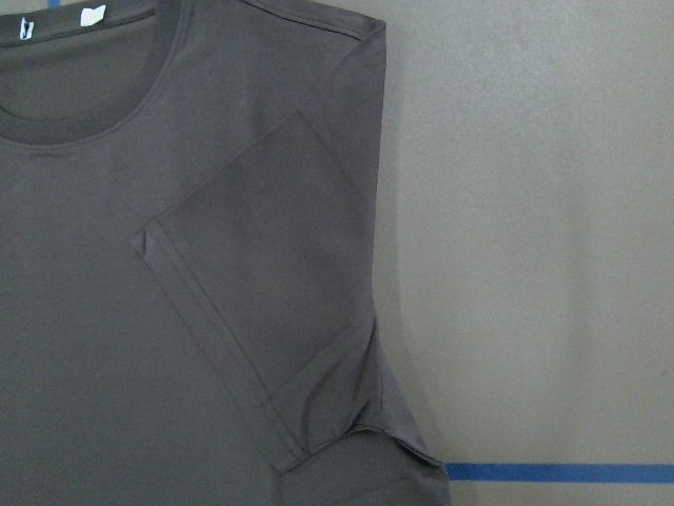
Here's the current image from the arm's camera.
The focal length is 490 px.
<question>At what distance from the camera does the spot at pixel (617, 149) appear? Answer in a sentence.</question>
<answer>That's 26.5cm.</answer>
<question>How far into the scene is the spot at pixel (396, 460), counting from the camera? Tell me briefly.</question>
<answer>Approximately 27.7cm.</answer>
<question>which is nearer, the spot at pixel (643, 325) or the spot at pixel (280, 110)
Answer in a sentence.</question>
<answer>The spot at pixel (643, 325) is nearer.</answer>
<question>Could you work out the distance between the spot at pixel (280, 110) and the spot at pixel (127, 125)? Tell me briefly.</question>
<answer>Roughly 10.7cm.</answer>
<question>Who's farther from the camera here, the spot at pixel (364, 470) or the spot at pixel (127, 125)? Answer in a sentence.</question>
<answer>The more distant is the spot at pixel (127, 125).</answer>
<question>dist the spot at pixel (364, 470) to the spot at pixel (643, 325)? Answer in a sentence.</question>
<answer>The distance is about 17.3cm.</answer>
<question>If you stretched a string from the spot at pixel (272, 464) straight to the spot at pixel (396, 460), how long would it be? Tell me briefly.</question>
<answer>Somewhere around 7.5cm.</answer>
